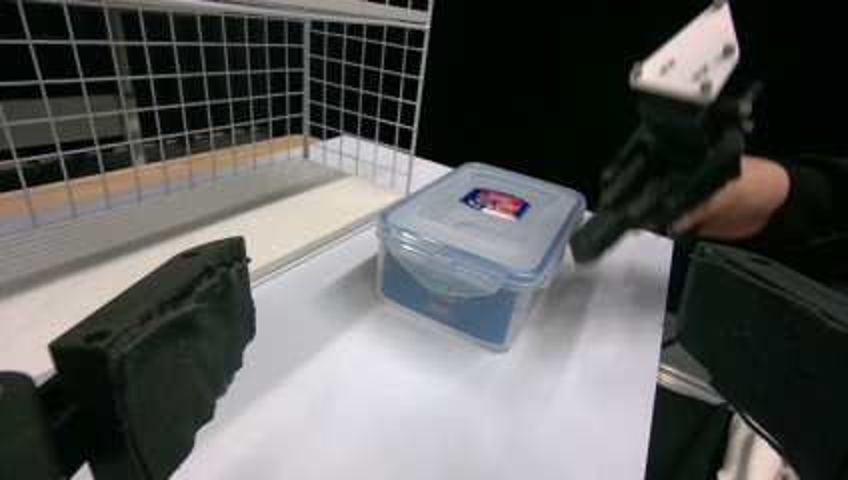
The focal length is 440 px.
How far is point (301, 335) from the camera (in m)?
0.29
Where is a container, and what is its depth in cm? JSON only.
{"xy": [481, 249], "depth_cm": 28.7}
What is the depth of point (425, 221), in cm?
31.0
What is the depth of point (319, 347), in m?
0.28
